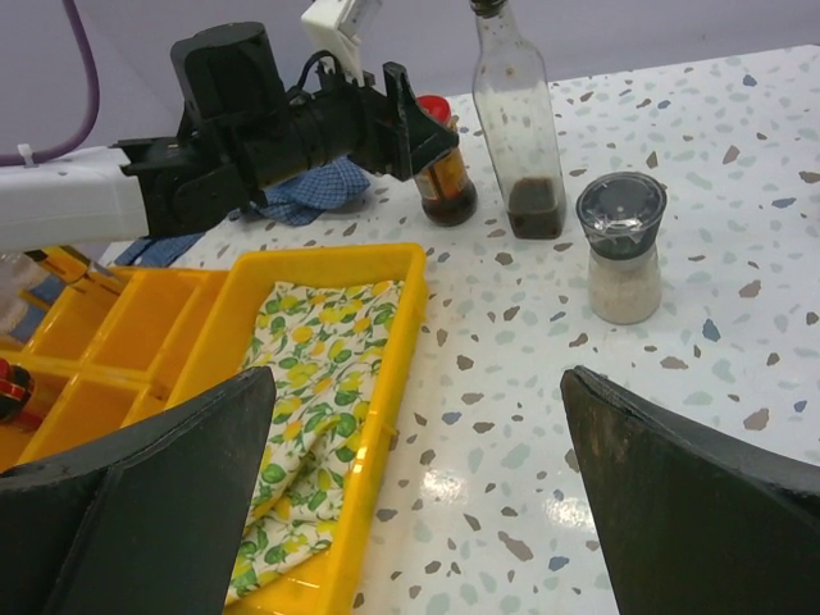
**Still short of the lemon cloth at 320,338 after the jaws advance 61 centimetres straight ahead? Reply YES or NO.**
NO

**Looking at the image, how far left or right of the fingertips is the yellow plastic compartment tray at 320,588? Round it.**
7 centimetres left

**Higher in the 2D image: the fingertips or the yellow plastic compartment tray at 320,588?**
The fingertips

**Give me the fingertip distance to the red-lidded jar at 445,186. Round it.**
About 43 centimetres

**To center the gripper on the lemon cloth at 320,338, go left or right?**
Left

